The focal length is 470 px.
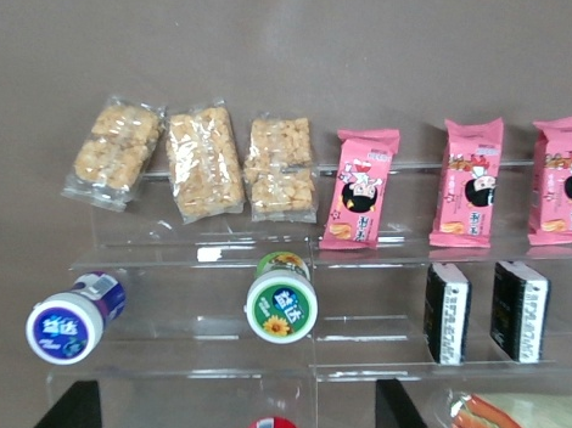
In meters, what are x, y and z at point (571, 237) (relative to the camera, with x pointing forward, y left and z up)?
(0.456, -0.274, -0.023)

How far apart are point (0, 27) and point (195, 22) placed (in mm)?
207

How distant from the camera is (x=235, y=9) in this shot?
19.07 inches

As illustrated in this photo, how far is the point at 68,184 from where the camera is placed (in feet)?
1.502

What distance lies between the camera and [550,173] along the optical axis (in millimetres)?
442

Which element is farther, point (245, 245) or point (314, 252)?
point (245, 245)

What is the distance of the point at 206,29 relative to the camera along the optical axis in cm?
48.8

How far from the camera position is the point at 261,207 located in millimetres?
459

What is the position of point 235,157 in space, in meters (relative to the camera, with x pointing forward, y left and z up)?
(0.475, 0.051, 0.057)

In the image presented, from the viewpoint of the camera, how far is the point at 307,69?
494 millimetres

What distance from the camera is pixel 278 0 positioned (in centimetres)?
48.3

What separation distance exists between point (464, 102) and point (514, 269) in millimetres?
188

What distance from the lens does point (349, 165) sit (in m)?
0.443

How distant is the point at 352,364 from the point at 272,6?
0.400 metres

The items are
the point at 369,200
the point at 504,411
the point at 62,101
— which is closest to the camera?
the point at 504,411

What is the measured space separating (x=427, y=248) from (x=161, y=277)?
29.5 centimetres

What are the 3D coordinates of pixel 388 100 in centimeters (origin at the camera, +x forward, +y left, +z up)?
(49.9, -10.8, 12.0)

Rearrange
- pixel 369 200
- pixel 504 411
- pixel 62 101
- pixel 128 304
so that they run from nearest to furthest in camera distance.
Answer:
pixel 504 411
pixel 369 200
pixel 62 101
pixel 128 304

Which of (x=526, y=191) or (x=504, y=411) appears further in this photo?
(x=526, y=191)

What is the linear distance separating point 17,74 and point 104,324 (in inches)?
11.78

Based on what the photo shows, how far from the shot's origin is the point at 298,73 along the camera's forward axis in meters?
0.495

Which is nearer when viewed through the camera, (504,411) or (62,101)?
(504,411)

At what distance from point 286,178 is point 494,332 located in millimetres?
239
